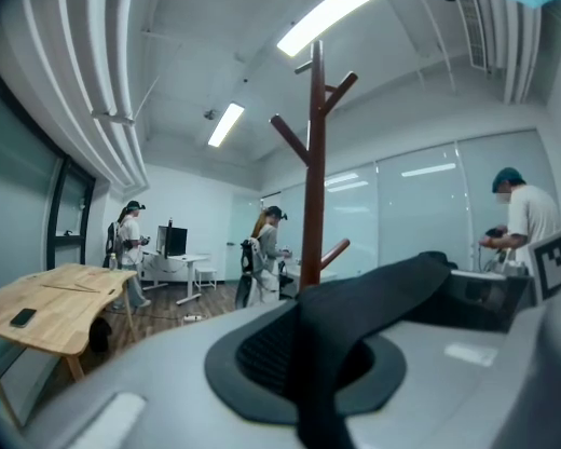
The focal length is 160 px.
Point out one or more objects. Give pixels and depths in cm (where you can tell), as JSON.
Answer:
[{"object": "cloth", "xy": [328, 328]}, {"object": "rack", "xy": [316, 167], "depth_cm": 25.7}]

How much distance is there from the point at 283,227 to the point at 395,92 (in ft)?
11.42

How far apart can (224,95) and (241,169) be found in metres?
2.26

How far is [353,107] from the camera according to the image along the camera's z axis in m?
2.56

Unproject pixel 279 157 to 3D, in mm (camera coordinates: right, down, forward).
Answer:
(-33, -1855, 4286)

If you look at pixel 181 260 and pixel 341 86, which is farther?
pixel 181 260

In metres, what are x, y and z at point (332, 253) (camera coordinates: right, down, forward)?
(0.091, 0.050, 0.271)

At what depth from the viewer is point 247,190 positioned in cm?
455.1

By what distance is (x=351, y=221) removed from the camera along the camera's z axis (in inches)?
92.83

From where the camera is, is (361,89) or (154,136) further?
(154,136)

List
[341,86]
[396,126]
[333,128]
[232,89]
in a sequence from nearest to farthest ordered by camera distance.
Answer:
[341,86] → [396,126] → [232,89] → [333,128]

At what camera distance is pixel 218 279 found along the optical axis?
3911mm

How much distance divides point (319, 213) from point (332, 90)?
33.8 centimetres

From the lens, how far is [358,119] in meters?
2.46

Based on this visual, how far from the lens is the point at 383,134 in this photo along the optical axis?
207.3cm

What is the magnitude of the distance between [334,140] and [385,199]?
5.250 ft

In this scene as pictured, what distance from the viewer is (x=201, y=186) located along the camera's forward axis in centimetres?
382.2

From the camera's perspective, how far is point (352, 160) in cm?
248.8
